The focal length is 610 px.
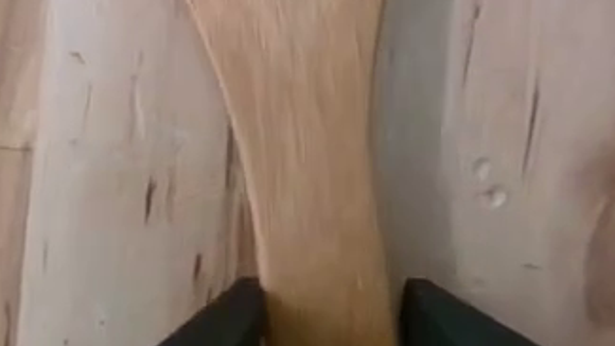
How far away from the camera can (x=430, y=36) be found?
9.7 cm

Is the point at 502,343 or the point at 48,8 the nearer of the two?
the point at 502,343

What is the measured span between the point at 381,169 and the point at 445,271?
19mm

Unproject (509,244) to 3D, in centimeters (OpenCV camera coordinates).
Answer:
(3.2, 1.1, 9.7)

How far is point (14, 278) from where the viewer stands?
0.097m

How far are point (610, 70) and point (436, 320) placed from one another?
0.159ft

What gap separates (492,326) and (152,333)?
5.2 centimetres

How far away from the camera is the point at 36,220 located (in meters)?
0.098

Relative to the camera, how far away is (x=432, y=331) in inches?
3.45

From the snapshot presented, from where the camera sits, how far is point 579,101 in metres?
0.099

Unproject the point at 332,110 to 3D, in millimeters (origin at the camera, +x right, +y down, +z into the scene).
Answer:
(4, -9, 93)

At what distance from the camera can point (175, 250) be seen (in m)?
0.097

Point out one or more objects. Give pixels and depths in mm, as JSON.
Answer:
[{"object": "pale spatula", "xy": [303, 152], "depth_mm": 93}]

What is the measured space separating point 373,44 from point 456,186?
2.6 cm

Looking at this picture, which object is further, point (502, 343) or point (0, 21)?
point (0, 21)

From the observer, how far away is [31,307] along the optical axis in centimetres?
9.7

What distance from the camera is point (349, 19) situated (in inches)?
3.71
